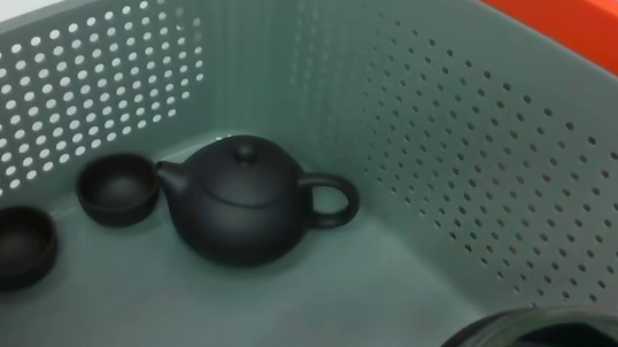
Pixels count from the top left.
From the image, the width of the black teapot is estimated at 8.8 cm.
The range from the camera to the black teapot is 37.8 cm.
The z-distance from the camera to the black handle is 40.2 cm.
